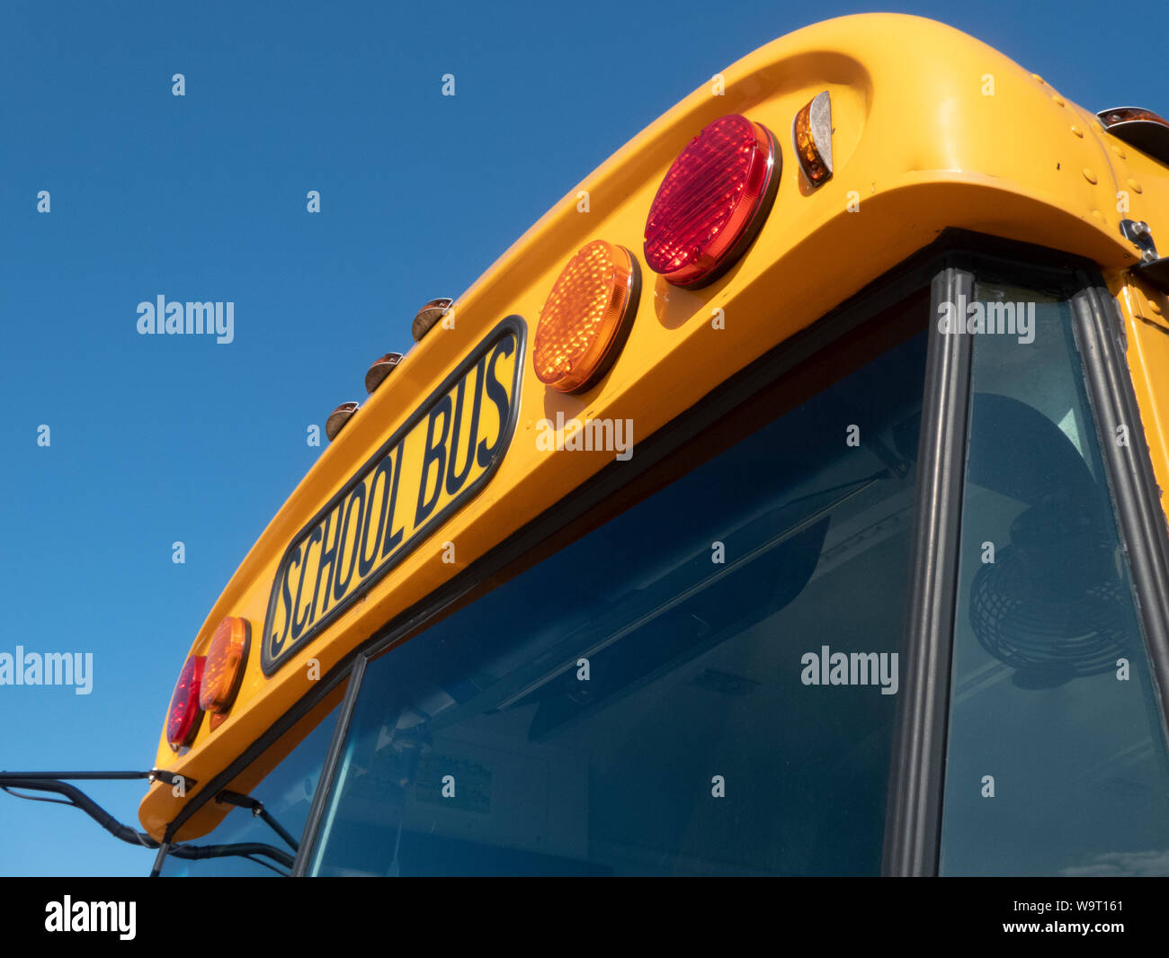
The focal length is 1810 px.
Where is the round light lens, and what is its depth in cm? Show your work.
Position in the image: (712, 201)
Edges: (667, 280), (758, 123)
Apparent size = sqrt((758 - 667)**2 + (280 - 123)**2) = 181 px
Physical size ~ 18.1 cm
Depth = focal length * physical size / apparent size = 1810 * 18.1 / 181 = 181.0 cm
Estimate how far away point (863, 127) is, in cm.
167.2
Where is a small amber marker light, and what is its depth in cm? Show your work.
Position in the image: (585, 317)
Edges: (554, 389), (618, 246)
Apparent size = sqrt((618 - 554)**2 + (389 - 246)**2) = 157 px
Physical size ~ 16.9 cm
Depth = focal length * physical size / apparent size = 1810 * 16.9 / 157 = 194.8 cm
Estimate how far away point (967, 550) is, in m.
1.480
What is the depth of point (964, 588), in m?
1.466
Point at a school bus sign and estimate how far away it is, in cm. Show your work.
Position in the image: (398, 495)
Edges: (262, 663), (522, 319)
Apparent size = sqrt((522 - 262)**2 + (663 - 319)**2) = 431 px
Physical size ~ 56.3 cm
Depth = focal length * physical size / apparent size = 1810 * 56.3 / 431 = 236.4 cm
